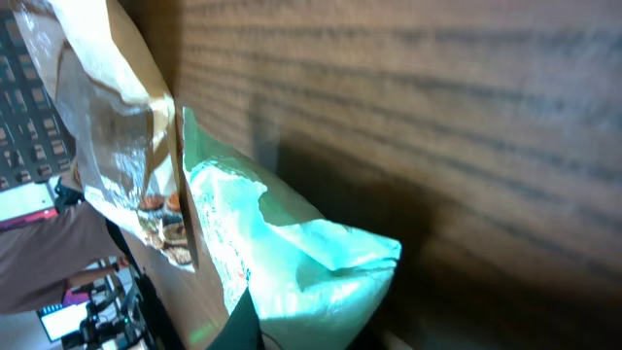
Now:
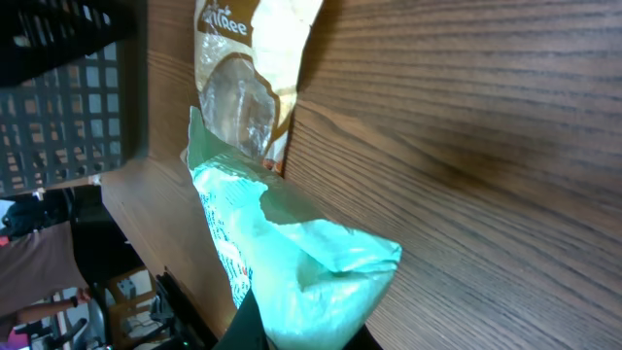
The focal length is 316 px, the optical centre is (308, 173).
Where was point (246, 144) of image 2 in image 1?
[118, 175]
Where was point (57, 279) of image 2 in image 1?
[96, 250]
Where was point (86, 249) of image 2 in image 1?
hidden
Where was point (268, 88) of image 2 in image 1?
[119, 97]
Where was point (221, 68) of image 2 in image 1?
[63, 65]
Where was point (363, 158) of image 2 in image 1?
hidden
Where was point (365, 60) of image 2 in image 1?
[226, 46]
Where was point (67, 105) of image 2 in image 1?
out of view
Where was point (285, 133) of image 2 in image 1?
[170, 156]
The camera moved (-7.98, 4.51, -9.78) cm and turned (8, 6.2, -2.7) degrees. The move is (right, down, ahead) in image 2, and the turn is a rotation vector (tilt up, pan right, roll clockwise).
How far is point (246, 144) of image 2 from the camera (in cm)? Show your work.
In image 1: (118, 175)
Lens distortion: small
Without the rotation = (118, 175) rotated by (-8, -6.2, 2.7) degrees = (65, 211)
Disparity in x = 65 - 246 = -181 px
Pixels from centre = 65 - 308 = -243 px
Depth = (focal length · move right - pixels from centre · move ahead) / disparity = (316 · (-7.98) - (-243) · (-9.78)) / (-181) = (-2521.68 - 2376.54) / (-181) = -4898.22 / (-181) = 27.1 cm
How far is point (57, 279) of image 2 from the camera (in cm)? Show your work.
In image 1: (96, 250)
Lens distortion: small
Without the rotation = (96, 250) rotated by (-8, -6.2, 2.7) degrees = (26, 295)
Disparity in x = 26 - 57 = -31 px
Pixels from centre = 26 - 308 = -282 px
Depth = (focal length · move right - pixels from centre · move ahead) / disparity = (316 · (-7.98) - (-282) · (-9.78)) / (-31) = (-2521.68 - 2757.96) / (-31) = -5279.64 / (-31) = 170.3 cm
